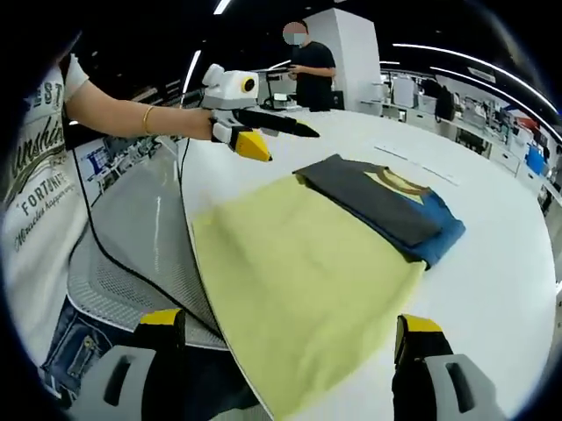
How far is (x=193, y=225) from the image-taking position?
1.086ft

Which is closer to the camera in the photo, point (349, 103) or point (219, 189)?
point (219, 189)

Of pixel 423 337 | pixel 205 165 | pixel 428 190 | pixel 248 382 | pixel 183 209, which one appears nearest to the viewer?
pixel 423 337

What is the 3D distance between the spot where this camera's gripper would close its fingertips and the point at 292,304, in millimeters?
75

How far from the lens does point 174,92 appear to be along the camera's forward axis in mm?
3996

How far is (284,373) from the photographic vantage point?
139 millimetres

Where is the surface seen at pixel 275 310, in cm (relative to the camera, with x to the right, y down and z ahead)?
(-1.4, 9.2, 19.3)

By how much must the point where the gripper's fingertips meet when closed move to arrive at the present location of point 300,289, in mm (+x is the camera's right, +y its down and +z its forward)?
(3, 17, 81)

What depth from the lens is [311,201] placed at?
1.086ft

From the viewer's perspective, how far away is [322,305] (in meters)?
0.19

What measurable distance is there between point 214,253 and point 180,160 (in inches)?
28.95

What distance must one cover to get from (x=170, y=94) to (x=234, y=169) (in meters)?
6.60

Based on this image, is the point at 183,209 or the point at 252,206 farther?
the point at 183,209

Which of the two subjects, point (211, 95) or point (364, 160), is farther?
point (364, 160)

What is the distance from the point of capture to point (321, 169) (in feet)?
1.35

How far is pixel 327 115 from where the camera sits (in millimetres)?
1027

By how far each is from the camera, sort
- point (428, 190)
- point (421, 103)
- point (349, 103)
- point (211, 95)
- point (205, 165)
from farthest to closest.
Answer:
1. point (349, 103)
2. point (421, 103)
3. point (205, 165)
4. point (428, 190)
5. point (211, 95)

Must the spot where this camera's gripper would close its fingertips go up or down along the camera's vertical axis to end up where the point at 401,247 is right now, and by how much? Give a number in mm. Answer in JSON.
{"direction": "up", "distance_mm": 28}

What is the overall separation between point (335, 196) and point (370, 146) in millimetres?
340

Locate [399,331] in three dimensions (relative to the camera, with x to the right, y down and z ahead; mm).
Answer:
(66, 61, 83)

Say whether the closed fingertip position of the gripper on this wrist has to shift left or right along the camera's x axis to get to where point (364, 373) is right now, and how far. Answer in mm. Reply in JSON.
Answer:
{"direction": "right", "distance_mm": 62}

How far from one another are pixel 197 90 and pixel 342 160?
6.61 meters

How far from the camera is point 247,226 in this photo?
0.30 meters

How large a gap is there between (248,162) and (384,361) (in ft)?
1.85

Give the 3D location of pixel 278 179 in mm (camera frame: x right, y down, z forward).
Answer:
(-21, -110, 409)

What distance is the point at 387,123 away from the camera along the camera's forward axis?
0.81 m

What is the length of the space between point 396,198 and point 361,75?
3057 millimetres
